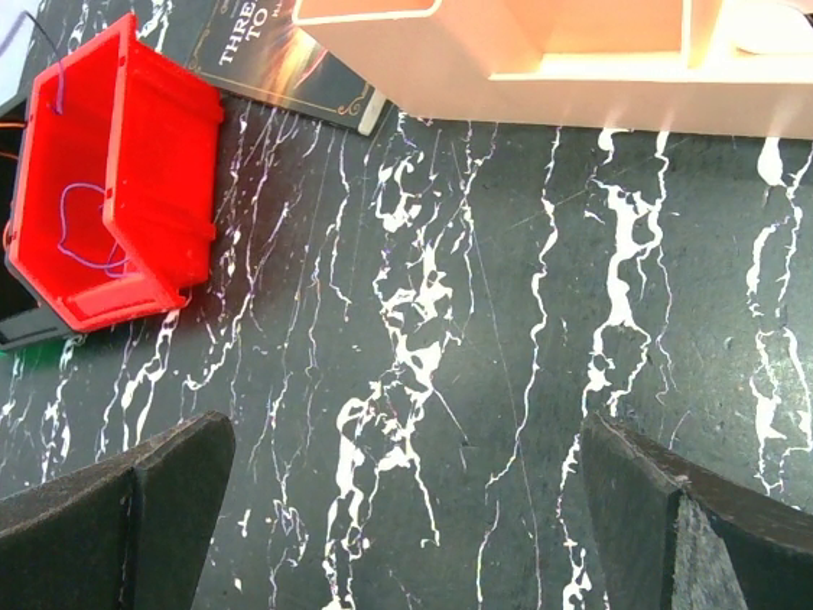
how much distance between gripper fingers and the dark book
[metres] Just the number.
0.371
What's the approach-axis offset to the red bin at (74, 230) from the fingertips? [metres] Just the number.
0.275
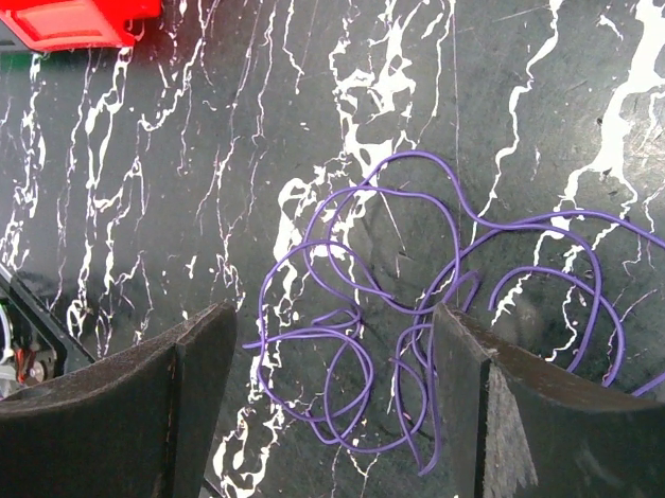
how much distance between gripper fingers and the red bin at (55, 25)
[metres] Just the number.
0.296
